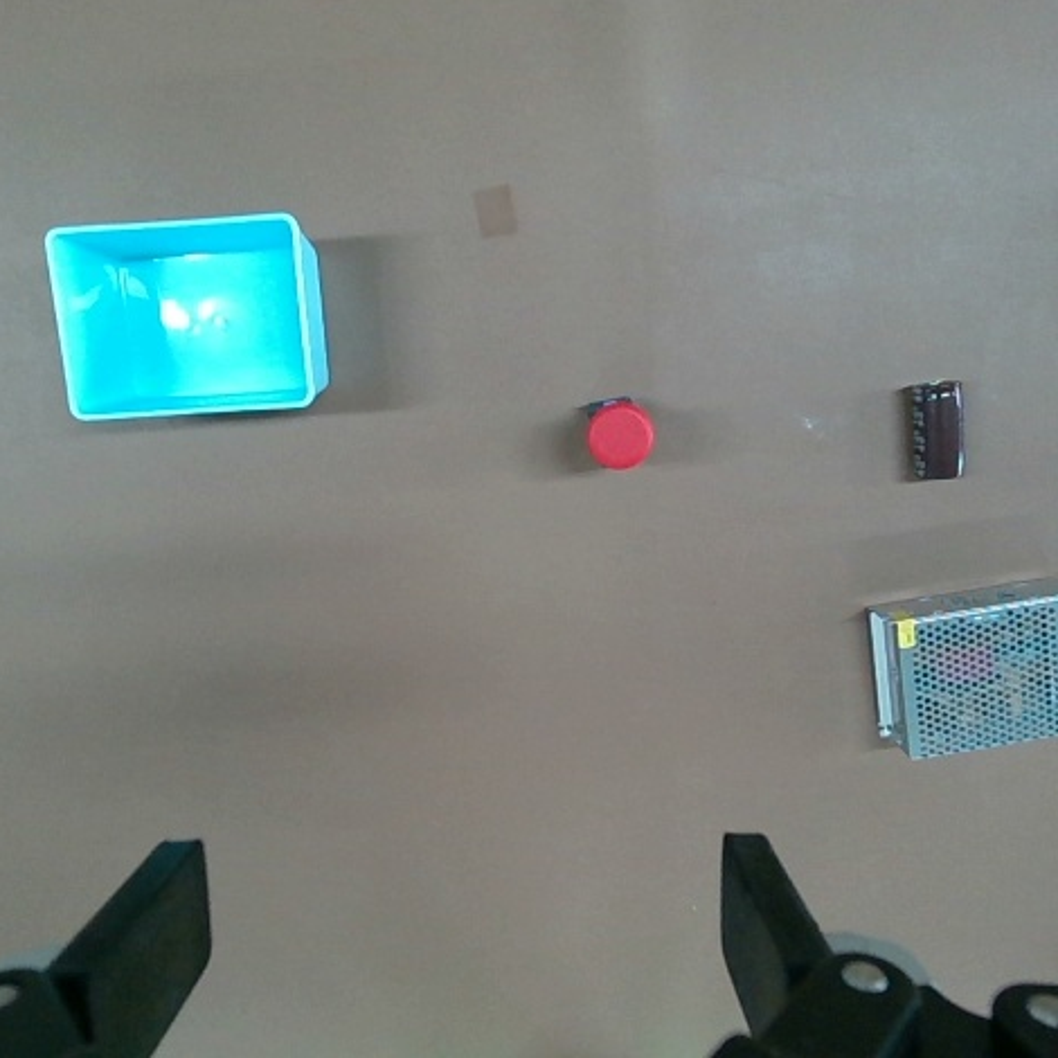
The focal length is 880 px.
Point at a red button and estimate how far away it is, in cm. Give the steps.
Pixel: (620, 428)
Endpoints: (621, 401), (621, 469)
Size in pixels = 469 - 401 = 68 px
Real size: about 3.9 cm
Depth = focal length * real size / size in pixels = 880 * 3.9 / 68 = 50.5 cm
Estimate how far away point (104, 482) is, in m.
0.583
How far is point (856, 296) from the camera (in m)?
0.559
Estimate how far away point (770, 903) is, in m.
0.123
